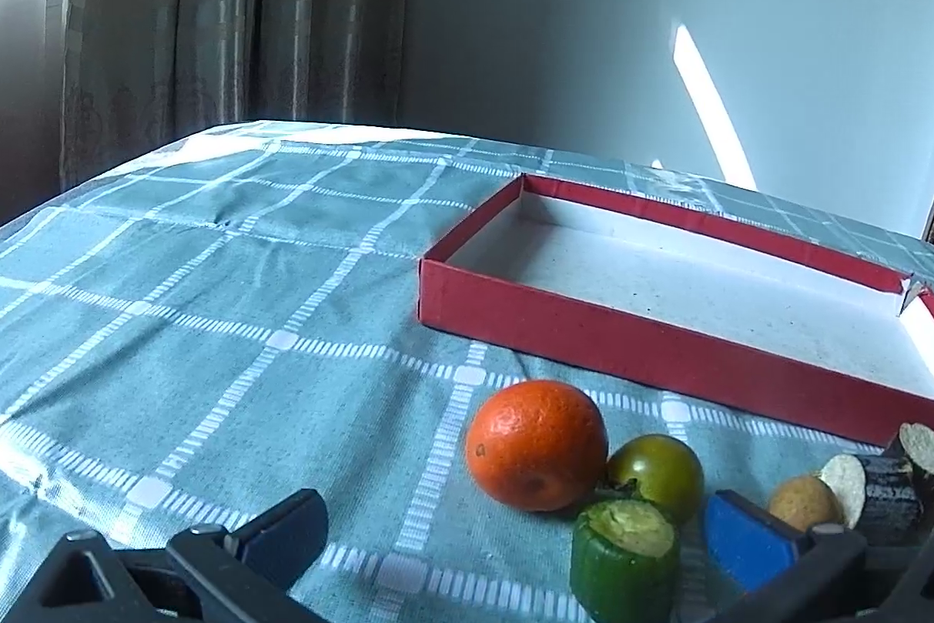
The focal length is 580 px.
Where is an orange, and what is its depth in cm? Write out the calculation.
Location: (536, 443)
Opposite edges: (465, 445), (607, 445)
Apparent size = 607 - 465 = 142 px
True size ≈ 4.3 cm
Distance = focal length * true size / apparent size = 580 * 4.3 / 142 = 17.6 cm
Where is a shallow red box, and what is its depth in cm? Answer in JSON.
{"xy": [651, 293], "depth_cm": 33.5}
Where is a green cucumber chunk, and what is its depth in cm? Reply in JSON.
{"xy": [626, 550], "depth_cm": 14.1}
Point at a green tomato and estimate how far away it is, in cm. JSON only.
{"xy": [656, 467], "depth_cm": 17.1}
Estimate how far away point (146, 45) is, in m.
0.650
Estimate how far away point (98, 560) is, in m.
0.071
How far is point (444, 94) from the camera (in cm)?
122.2
